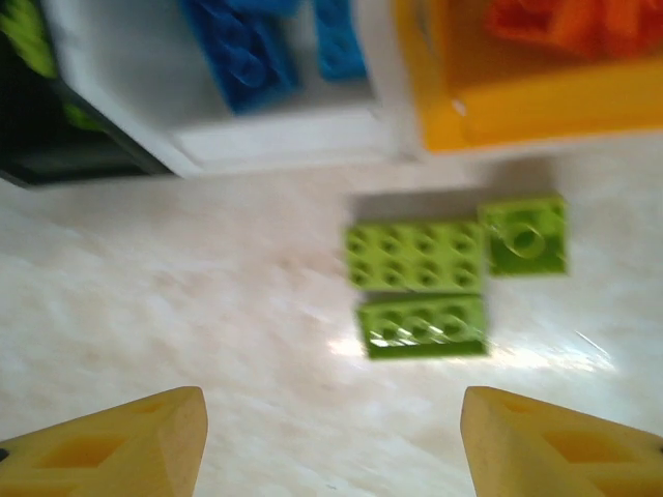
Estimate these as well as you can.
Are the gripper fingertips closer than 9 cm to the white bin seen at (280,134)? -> No.
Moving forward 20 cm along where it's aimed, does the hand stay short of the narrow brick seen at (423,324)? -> No.
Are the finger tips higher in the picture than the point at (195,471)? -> Yes.
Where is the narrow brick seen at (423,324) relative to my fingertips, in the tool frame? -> 4.6 cm to the right, 5.0 cm down and 10.1 cm forward.
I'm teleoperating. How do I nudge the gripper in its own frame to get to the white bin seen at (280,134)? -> 2.1 cm to the left, 4.4 cm up and 10.4 cm forward.
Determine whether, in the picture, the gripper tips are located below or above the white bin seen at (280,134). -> Below.
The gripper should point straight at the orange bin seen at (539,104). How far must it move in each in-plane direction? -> 6.8 cm to the right and 5.9 cm up.
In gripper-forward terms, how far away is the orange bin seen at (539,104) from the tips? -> About 7.3 cm.
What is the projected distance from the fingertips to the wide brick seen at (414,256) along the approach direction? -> About 9.8 cm.
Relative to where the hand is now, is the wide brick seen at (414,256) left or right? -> Right.
